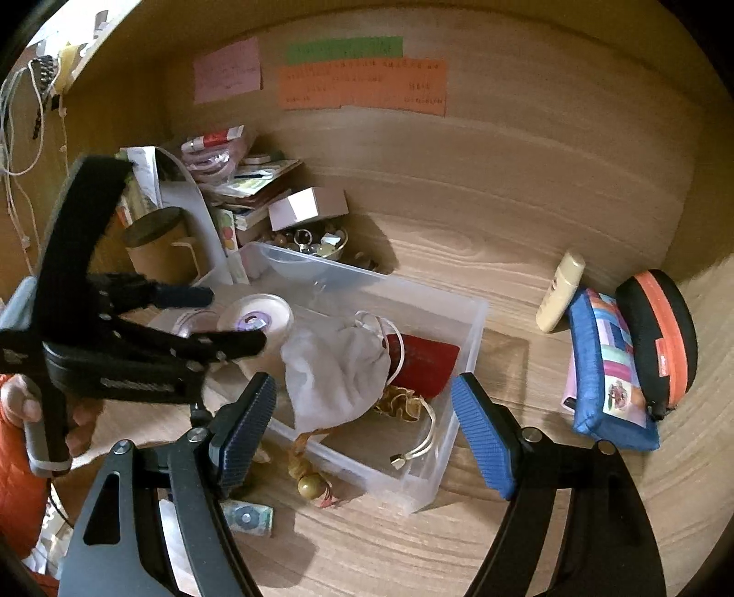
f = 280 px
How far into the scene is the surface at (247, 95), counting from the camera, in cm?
About 29.3 centimetres.
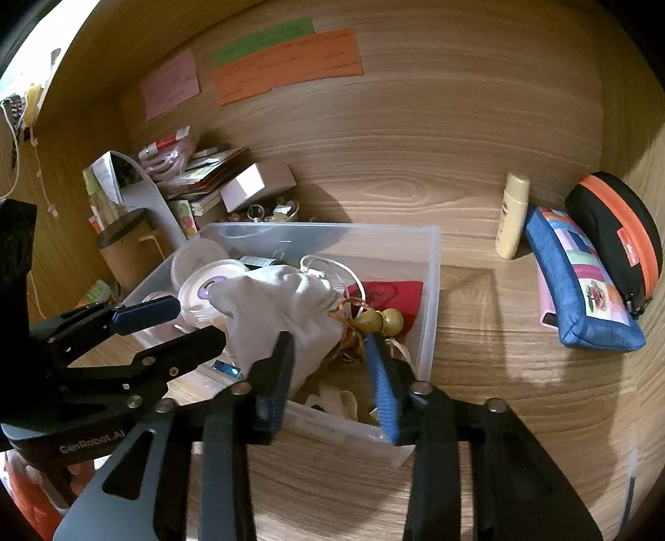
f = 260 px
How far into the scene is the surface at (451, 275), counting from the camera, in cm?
About 25.9 centimetres.
